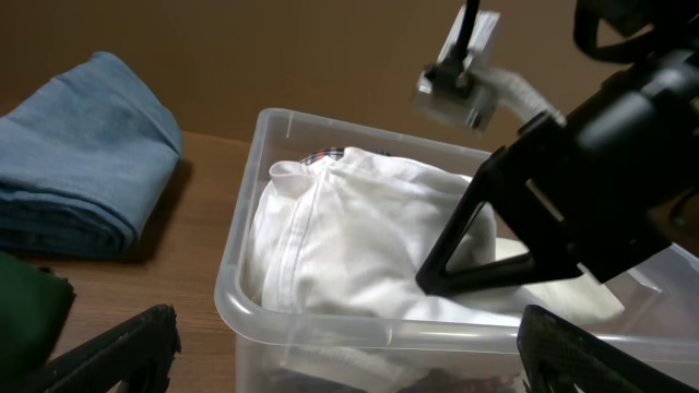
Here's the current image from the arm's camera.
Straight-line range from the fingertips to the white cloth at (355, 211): 11.8 centimeters.
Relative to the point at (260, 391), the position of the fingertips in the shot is higher.
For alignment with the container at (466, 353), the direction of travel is right.
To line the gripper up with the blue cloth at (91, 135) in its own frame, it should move 27.1 centimeters to the left and 3.1 centimeters down.
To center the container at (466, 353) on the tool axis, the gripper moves 5.7 centimeters to the right and 7.1 centimeters down.
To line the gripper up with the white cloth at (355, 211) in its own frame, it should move 0.3 centimeters to the right and 2.8 centimeters down.
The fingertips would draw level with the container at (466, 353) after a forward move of 5.0 centimeters.
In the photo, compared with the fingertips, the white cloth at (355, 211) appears higher.
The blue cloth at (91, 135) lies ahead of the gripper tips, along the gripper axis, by 28.5 centimeters.
